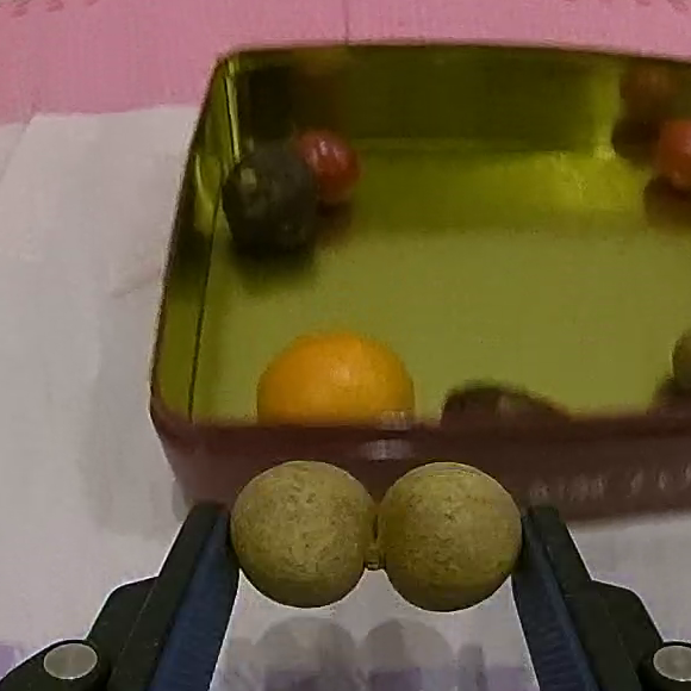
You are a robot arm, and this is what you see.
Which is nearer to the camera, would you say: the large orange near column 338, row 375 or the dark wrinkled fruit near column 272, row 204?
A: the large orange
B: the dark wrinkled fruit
A
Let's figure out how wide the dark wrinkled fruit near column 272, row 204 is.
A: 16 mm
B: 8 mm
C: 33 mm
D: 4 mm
C
